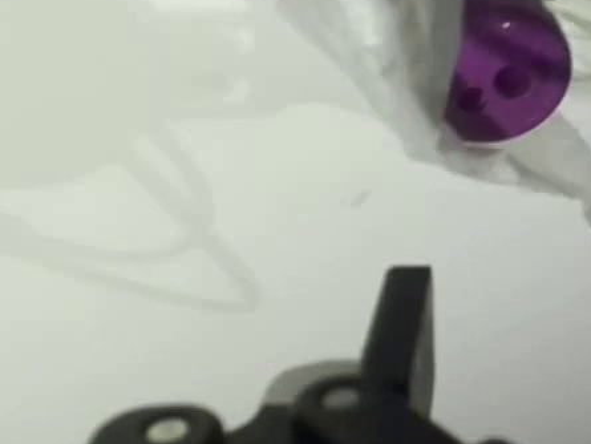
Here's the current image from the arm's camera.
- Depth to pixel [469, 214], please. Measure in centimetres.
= 40.1
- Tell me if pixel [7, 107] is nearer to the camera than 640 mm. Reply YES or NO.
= YES
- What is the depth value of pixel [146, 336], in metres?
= 0.445
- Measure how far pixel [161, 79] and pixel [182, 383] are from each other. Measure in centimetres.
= 18.7
